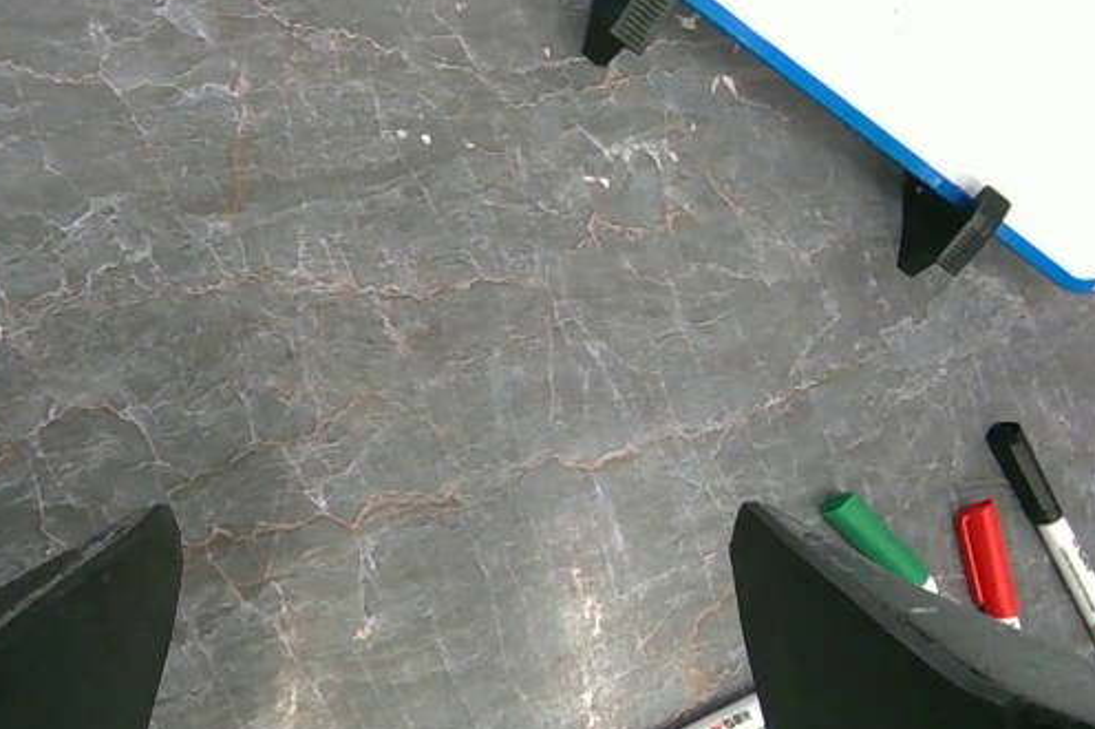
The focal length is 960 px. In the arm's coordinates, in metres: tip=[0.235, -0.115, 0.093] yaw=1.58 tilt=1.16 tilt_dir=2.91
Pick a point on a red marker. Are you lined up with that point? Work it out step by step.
Red marker: at (976, 522)
Going straight down, the gripper lands at: (284, 560)
Error right in the image ~ 0.254 m
Error up in the image ~ 0.019 m
Image right, in the arm's axes = (cos(yaw), sin(yaw)) = (cos(1.58), sin(1.58)) = (-0.009, 1.000)
Image up, in the arm's axes = (-sin(yaw), cos(yaw)) = (-1.000, -0.009)
Move = error right * image right + error up * image up = 0.254 * (-0.009, 1.000) + 0.019 * (-1.000, -0.009) = (-0.021, 0.254) m
New position = tip + move = (0.235, -0.115) + (-0.021, 0.254) = (0.214, 0.139) m
Distance to move = sqrt((-0.021)**2 + 0.254**2) = 0.255 m
Lined up (within 0.02 m)? 0.255 >= 0.02, so no
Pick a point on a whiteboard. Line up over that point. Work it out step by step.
Whiteboard: at (1074, 36)
Going straight down, the gripper lands at: (284, 560)
Error right in the image ~ 0.240 m
Error up in the image ~ 0.172 m
Image right, in the arm's axes = (cos(yaw), sin(yaw)) = (cos(1.58), sin(1.58)) = (-0.009, 1.000)
Image up, in the arm's axes = (-sin(yaw), cos(yaw)) = (-1.000, -0.009)
Move = error right * image right + error up * image up = 0.240 * (-0.009, 1.000) + 0.172 * (-1.000, -0.009) = (-0.174, 0.238) m
New position = tip + move = (0.235, -0.115) + (-0.174, 0.238) = (0.061, 0.123) m
Distance to move = sqrt((-0.174)**2 + 0.238**2) = 0.295 m
Already lined up (within 0.02 m)? 0.295 >= 0.02, so no
